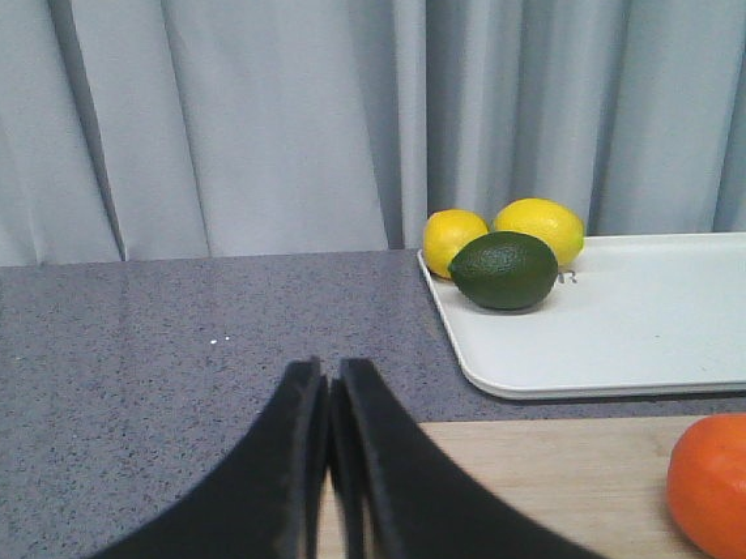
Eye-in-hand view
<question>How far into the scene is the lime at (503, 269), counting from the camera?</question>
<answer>It's 51.5 centimeters away.</answer>
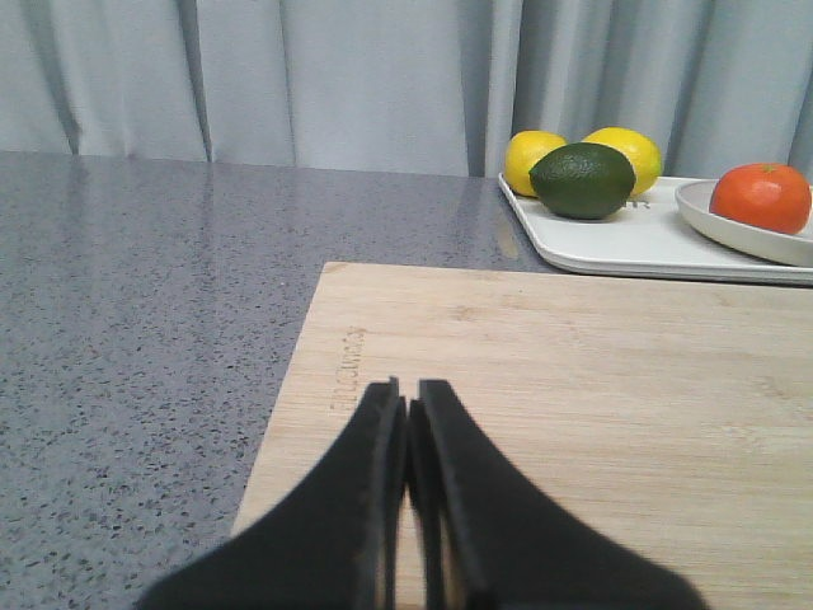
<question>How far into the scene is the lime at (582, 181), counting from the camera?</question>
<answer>It's 51.7 centimeters away.</answer>
